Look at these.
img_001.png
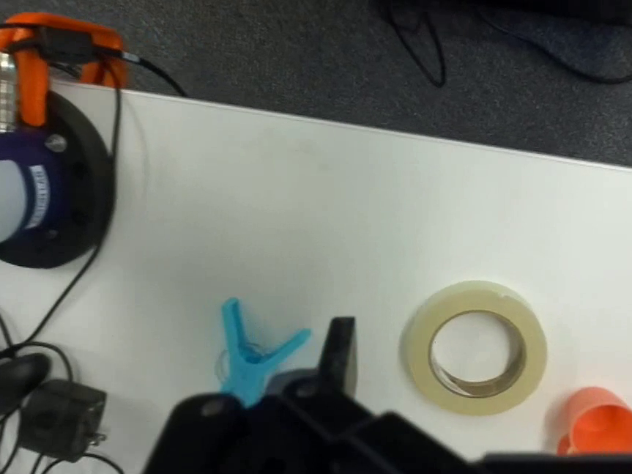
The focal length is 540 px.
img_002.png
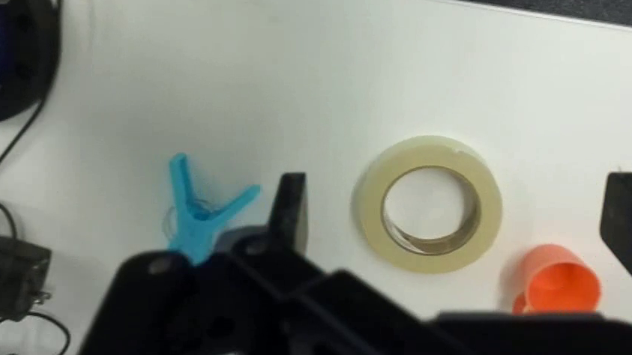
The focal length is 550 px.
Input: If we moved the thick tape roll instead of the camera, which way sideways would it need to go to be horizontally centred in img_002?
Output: Left
